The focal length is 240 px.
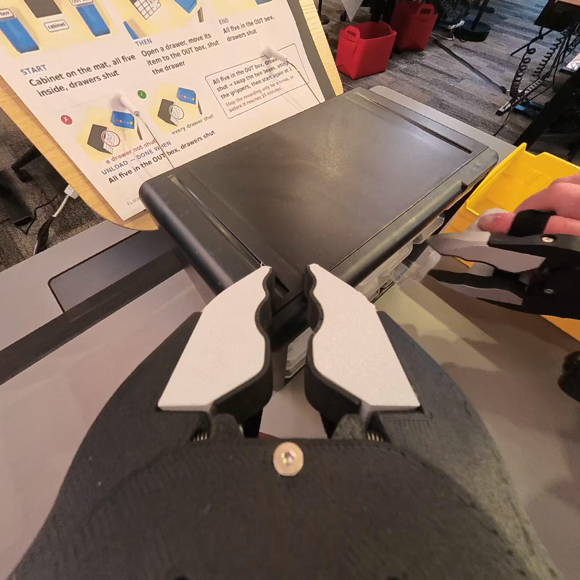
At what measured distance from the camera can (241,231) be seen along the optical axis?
15.9cm

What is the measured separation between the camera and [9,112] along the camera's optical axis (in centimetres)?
17.5

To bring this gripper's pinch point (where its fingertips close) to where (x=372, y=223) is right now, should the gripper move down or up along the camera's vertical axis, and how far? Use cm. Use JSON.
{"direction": "up", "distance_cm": 3.5}

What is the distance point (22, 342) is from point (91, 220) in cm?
131.0

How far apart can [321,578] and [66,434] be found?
385 mm

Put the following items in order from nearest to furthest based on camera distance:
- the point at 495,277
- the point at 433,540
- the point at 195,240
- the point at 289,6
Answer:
the point at 433,540 < the point at 195,240 < the point at 495,277 < the point at 289,6

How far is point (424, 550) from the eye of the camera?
0.126 ft

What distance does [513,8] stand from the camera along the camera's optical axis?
3.44m

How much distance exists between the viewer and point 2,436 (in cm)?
28.1

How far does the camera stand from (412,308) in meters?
0.38

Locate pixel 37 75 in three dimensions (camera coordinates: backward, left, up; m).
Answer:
(-0.179, 0.186, 0.158)

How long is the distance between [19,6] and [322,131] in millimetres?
231

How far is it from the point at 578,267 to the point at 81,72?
0.41m

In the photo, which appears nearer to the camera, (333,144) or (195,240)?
(195,240)

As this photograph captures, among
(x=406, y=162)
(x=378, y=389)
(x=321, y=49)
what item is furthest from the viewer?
(x=321, y=49)

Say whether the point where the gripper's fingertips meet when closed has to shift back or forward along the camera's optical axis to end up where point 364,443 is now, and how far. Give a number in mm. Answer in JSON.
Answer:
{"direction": "back", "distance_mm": 91}

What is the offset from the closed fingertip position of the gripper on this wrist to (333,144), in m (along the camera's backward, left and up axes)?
(-0.064, -0.037, 0.113)

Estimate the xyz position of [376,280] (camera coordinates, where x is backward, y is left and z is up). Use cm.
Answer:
(-25.6, -9.1, 1.0)

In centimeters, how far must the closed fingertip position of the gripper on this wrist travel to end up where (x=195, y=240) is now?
6.6

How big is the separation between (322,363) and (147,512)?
4.9 centimetres

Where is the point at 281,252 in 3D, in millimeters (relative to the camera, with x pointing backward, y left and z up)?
(-153, 5, 24)

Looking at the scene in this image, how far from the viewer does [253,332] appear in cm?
8.4

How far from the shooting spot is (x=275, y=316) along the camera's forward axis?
135mm

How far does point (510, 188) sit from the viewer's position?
1.509 ft

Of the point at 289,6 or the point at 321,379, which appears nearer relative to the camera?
the point at 321,379

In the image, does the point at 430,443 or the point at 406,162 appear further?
the point at 406,162

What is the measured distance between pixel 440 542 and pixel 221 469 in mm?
39
